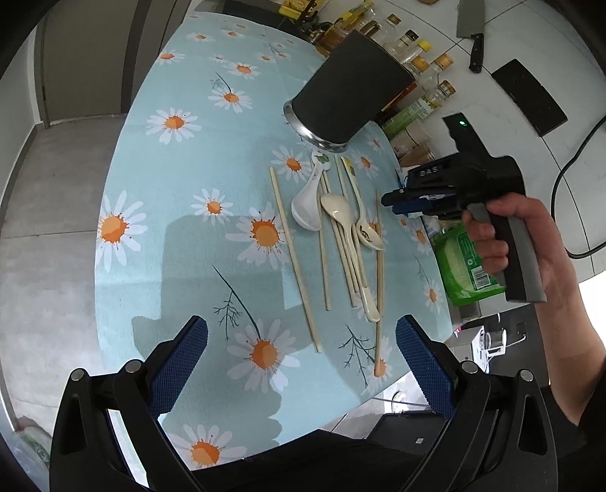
Find the daisy tablecloth and give the pixel.
x=212, y=159
Find the distance between the cream spoon located at x=338, y=211 and the camera. I need it in m. Leave out the unit.
0.256
Find a white spoon and give the pixel.
x=309, y=204
Say which is more distant from the camera: point x=344, y=251 or point x=167, y=403.
point x=344, y=251
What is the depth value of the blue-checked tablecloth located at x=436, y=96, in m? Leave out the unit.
not found
